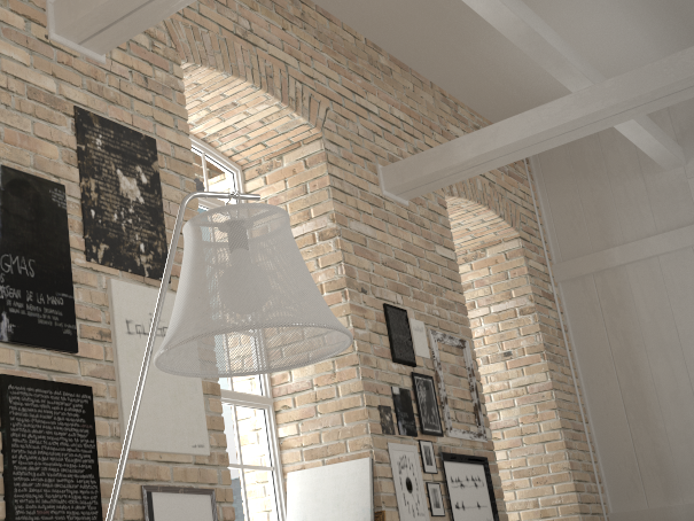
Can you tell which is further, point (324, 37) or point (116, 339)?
point (324, 37)

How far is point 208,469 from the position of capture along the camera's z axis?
478 cm

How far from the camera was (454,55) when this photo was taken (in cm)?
842

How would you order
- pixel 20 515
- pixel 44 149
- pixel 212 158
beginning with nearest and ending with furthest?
pixel 20 515, pixel 44 149, pixel 212 158

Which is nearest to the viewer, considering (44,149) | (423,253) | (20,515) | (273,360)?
(273,360)

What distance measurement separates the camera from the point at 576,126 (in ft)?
22.5

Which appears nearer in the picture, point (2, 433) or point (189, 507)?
point (2, 433)

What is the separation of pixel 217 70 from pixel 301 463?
8.04ft

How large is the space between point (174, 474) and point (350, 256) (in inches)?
96.1

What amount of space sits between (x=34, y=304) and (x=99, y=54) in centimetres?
149

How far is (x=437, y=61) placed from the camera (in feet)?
27.7

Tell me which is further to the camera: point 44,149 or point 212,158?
point 212,158

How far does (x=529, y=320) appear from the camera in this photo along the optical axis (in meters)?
9.28

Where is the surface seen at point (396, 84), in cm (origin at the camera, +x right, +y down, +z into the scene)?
(35, -134, 812)

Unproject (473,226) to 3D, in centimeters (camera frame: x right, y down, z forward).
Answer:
(105, -29, 932)

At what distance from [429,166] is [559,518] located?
3.39 meters

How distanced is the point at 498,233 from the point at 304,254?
10.4ft

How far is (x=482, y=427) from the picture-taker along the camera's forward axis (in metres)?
7.57

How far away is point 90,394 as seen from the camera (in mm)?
4197

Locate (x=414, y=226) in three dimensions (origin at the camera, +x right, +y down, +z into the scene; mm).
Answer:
(464, -239, 7630)

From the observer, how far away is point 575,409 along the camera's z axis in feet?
30.8

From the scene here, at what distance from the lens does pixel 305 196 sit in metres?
6.79

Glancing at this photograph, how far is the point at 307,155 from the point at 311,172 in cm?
13
